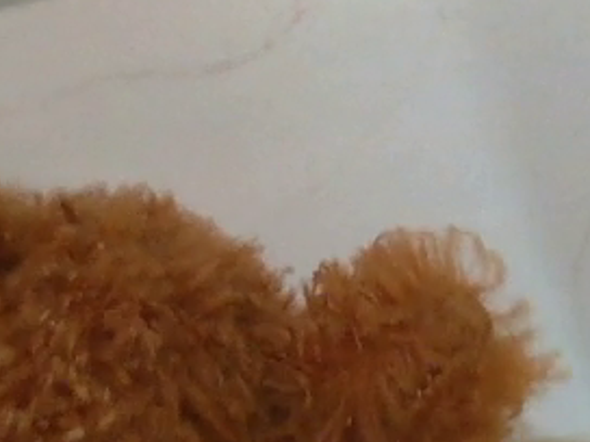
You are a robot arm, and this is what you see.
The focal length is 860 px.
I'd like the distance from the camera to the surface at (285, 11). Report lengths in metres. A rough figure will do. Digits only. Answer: 0.41
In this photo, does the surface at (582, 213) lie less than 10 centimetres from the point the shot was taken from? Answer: No
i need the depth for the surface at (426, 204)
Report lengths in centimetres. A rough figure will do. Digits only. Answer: 35
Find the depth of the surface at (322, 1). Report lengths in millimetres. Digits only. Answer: 408
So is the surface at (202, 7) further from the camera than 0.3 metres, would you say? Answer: Yes
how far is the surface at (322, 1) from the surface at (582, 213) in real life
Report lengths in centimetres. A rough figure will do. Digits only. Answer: 16
